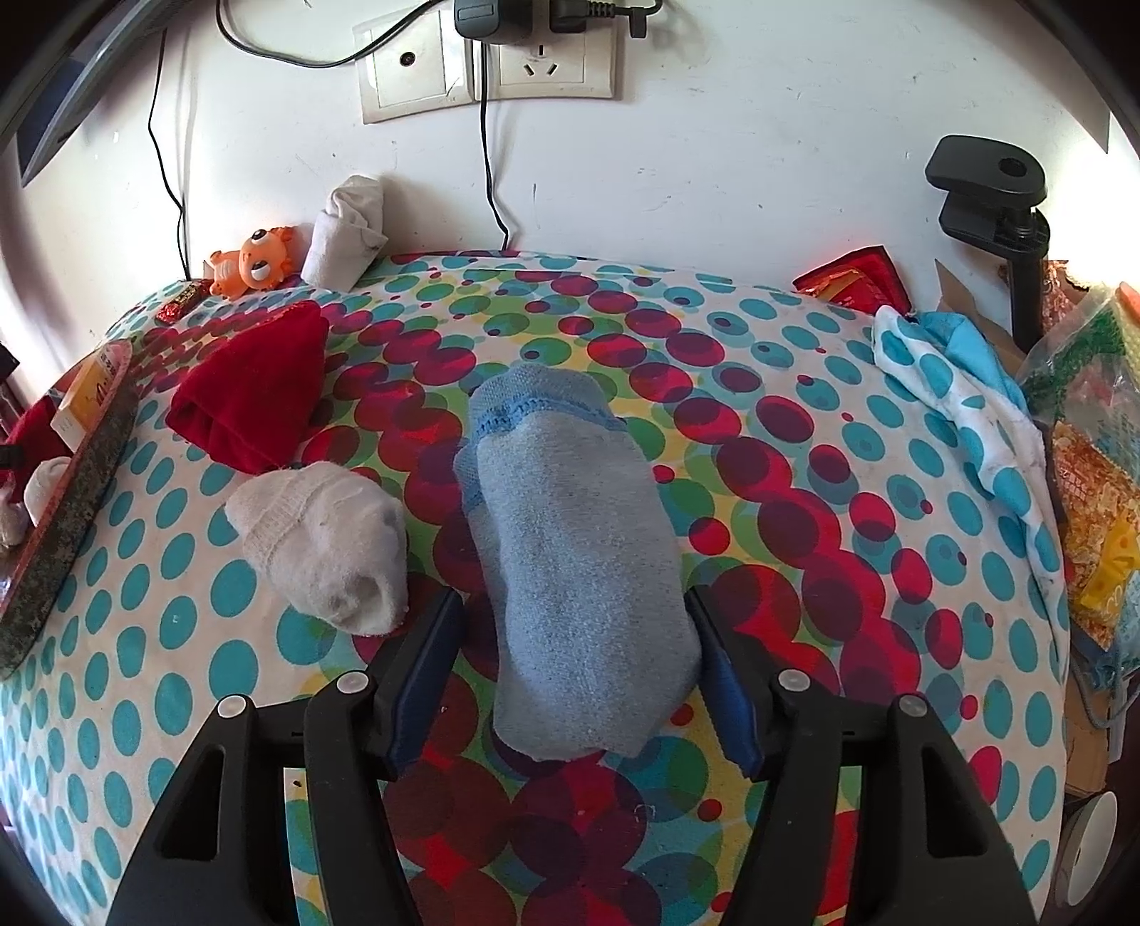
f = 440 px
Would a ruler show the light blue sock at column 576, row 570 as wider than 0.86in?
Yep
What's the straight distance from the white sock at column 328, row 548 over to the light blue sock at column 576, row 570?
About 2.5in
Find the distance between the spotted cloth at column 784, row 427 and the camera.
About 6.8in
